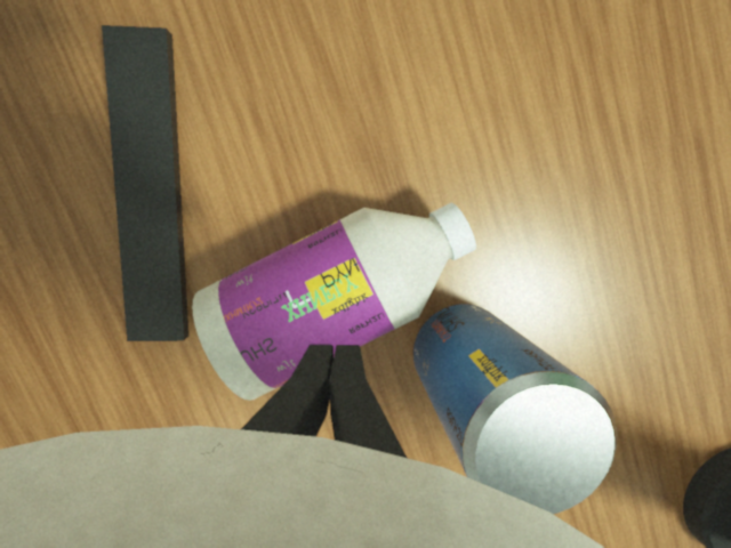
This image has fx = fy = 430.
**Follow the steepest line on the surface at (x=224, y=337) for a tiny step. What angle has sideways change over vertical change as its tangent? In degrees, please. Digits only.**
73

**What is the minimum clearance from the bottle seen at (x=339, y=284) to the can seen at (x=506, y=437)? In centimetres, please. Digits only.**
1.8

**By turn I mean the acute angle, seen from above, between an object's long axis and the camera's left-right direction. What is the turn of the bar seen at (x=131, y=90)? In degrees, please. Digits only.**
89

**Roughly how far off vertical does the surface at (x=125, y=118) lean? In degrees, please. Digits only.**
90

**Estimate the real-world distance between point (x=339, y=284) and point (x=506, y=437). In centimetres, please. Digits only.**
10.0

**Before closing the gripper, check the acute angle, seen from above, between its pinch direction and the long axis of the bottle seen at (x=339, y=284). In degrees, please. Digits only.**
27

